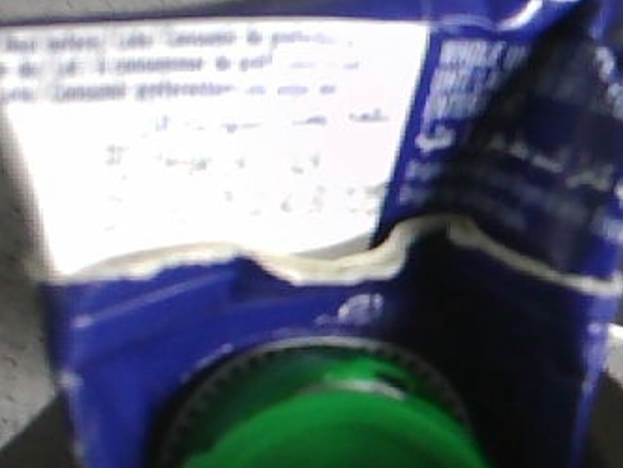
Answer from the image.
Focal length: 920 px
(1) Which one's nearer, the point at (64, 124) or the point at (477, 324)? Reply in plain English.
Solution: Should be the point at (64, 124).
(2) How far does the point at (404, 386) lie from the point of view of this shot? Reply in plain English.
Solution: It's 0.084 m away.
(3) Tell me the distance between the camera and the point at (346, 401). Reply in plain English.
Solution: 0.076 m from the camera.
